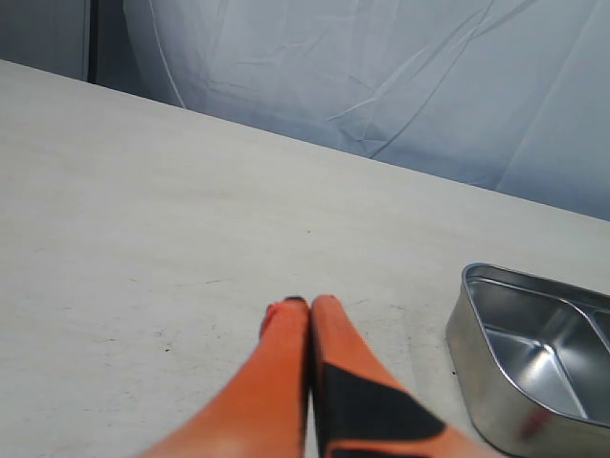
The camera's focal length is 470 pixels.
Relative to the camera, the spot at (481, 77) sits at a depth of 69.9 centimeters.
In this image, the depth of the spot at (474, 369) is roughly 34.8 centimeters.
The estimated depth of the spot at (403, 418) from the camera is 6.9 centimeters.
